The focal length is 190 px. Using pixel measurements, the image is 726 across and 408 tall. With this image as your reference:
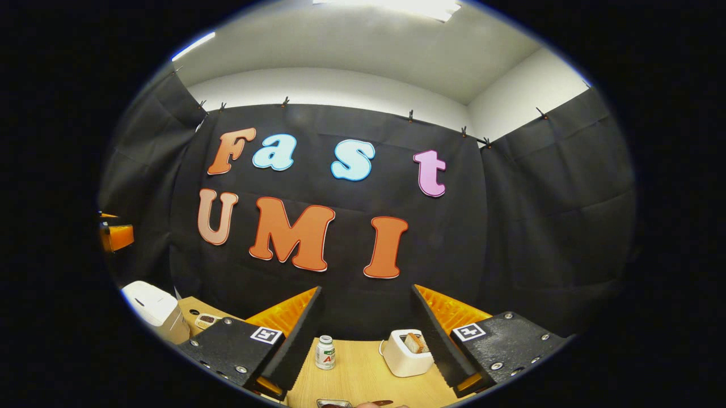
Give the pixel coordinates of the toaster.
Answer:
(405, 351)

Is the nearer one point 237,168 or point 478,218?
point 237,168

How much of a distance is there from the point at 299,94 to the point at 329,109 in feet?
2.337

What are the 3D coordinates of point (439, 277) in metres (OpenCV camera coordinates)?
(0.361, 0.379, 0.756)

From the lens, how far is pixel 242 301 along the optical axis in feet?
2.044

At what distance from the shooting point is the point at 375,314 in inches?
27.05

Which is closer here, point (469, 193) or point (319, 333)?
point (319, 333)

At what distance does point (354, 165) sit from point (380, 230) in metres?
0.357

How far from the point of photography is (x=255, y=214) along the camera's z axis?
713 mm

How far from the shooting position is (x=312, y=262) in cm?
70.3

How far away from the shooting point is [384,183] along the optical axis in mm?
828

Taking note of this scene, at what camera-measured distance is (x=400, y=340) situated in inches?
17.03

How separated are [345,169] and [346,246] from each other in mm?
393

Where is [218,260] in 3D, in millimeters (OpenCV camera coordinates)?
(-727, 302, 646)

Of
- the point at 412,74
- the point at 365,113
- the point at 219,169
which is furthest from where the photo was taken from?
the point at 412,74

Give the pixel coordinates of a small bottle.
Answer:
[325,351]

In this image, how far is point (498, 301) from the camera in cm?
58.5

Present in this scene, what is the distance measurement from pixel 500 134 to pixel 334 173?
1809 millimetres

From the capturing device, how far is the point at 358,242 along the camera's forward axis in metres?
0.750
